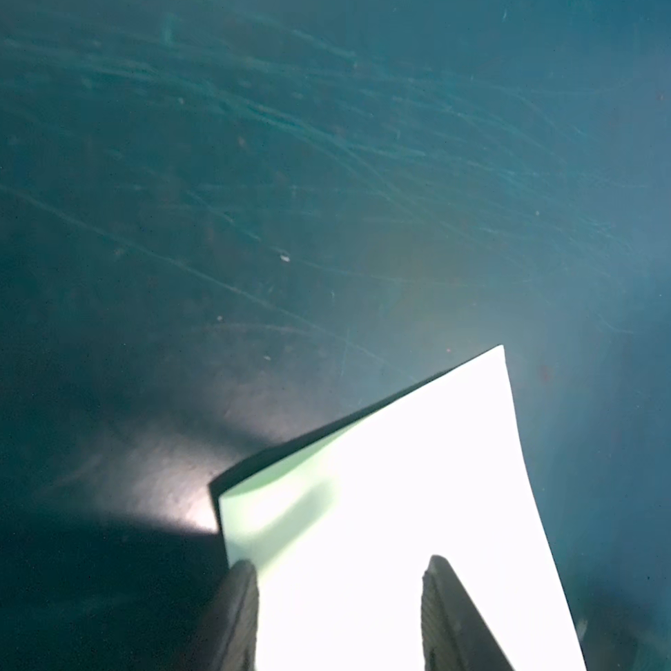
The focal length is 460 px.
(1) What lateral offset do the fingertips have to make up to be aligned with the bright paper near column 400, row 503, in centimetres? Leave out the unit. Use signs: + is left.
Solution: -1.7
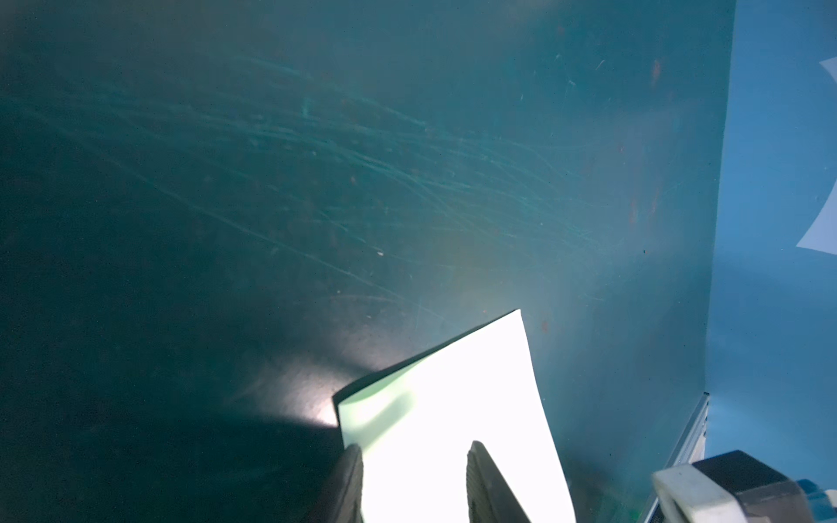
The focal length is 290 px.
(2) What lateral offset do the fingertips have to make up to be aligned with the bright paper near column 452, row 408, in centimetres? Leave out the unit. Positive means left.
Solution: -1.7
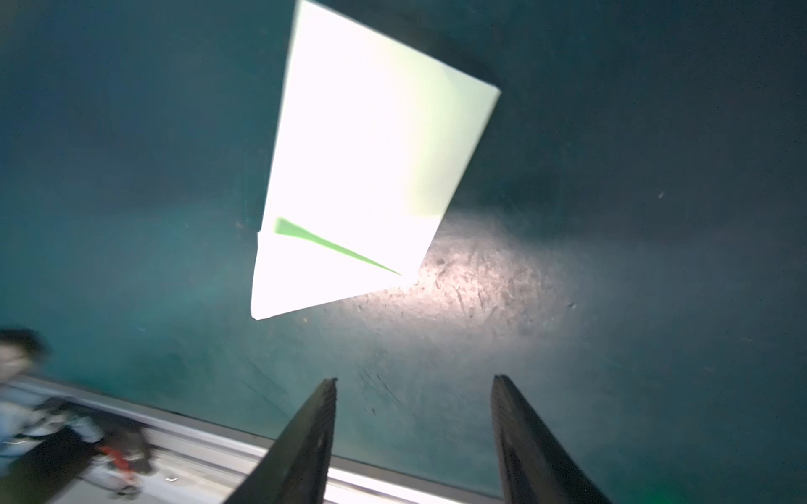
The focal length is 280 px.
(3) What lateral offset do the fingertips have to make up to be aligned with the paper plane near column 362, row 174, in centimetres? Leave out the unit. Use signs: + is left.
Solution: 2.2
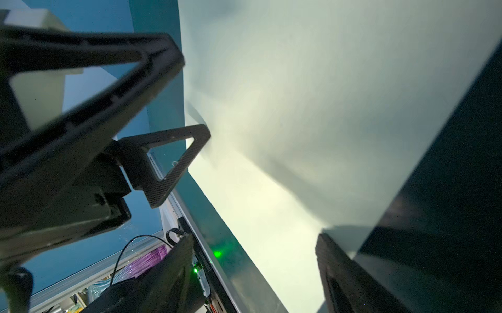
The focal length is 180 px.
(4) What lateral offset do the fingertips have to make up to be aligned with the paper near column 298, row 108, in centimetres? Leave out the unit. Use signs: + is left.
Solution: -2.4
